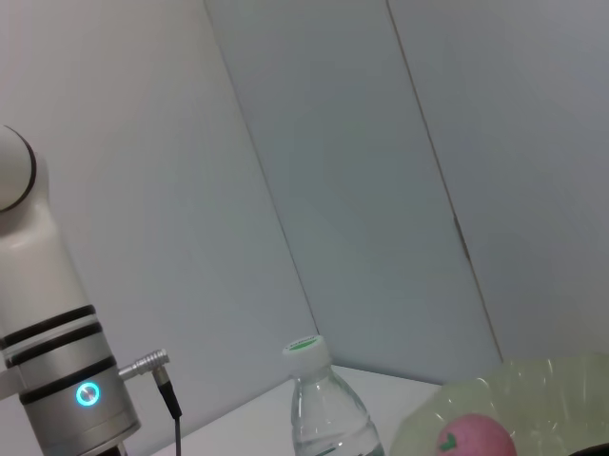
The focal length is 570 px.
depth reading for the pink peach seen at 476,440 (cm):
44.7
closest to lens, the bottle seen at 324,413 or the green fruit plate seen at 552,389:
bottle
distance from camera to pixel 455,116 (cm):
55.0
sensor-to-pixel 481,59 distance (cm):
50.5
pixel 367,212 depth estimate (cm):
71.8
